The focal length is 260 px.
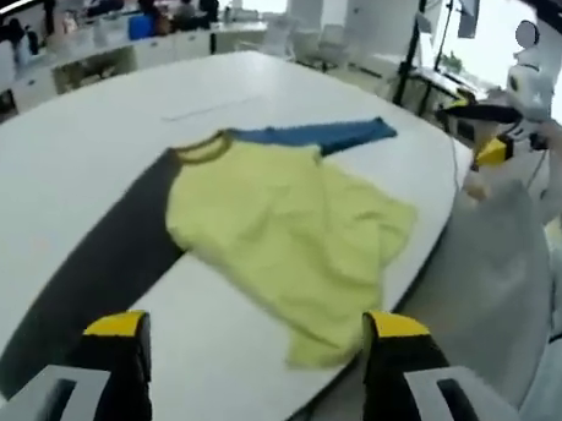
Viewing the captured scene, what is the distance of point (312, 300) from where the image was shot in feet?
0.872

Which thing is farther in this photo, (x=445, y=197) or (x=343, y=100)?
(x=343, y=100)

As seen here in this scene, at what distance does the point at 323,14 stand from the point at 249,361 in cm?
471.3

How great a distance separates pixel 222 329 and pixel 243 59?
1172mm

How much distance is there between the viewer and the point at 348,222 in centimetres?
36.6

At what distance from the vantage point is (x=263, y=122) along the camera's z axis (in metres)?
0.570

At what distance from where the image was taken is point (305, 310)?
25.8cm

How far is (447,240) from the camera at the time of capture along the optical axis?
14.64 inches

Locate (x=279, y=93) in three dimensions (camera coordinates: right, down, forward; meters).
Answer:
(0.002, -0.354, 0.734)

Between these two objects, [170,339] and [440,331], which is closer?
[170,339]

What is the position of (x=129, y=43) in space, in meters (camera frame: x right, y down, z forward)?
(-1.294, -1.480, 1.643)

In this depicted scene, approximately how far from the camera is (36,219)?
10.93 inches

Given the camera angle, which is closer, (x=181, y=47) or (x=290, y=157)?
(x=290, y=157)

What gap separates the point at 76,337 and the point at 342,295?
0.975 ft

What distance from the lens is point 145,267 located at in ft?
0.880

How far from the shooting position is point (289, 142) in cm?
50.8

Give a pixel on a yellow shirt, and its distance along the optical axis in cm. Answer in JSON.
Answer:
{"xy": [281, 224], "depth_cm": 34.4}

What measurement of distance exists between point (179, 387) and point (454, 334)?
0.324 metres
